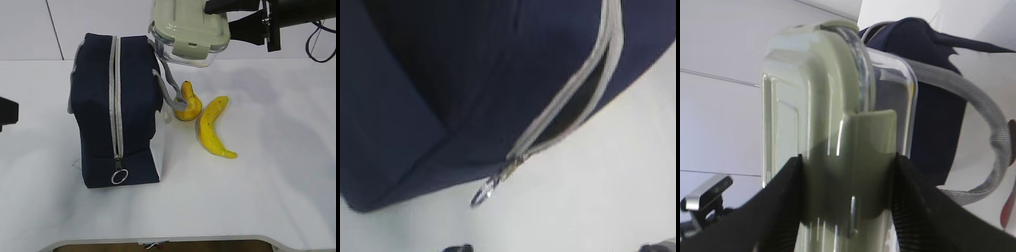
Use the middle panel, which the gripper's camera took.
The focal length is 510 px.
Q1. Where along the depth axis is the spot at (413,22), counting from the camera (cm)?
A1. It's about 23.9 cm away.

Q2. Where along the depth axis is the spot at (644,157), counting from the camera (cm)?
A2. It's about 49.5 cm away.

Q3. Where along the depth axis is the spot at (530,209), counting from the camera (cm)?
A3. It's about 40.5 cm away.

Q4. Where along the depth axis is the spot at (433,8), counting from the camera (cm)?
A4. It's about 23.2 cm away.

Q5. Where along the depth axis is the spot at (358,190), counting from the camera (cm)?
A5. It's about 31.3 cm away.

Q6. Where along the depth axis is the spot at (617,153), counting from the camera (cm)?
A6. It's about 47.8 cm away.

